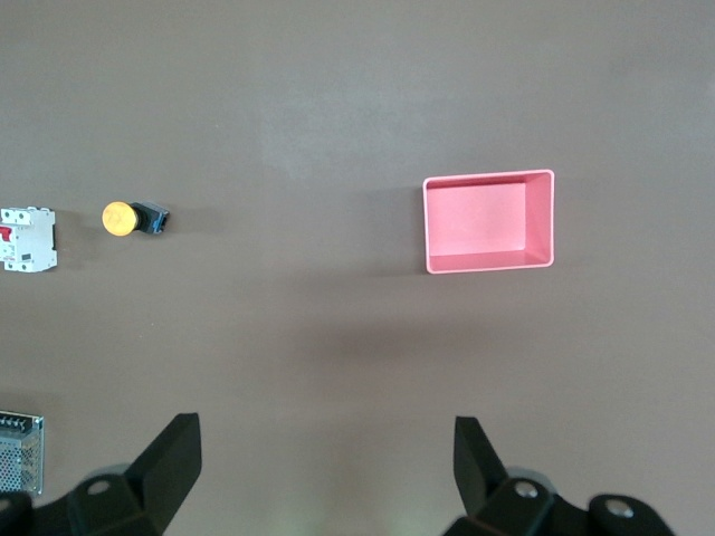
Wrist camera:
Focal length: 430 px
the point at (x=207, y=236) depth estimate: 0.566 m
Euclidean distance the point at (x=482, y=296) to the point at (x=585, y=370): 0.178 m
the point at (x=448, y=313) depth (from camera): 0.574 m
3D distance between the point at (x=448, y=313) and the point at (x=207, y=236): 0.334 m
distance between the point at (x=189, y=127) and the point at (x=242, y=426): 0.410 m
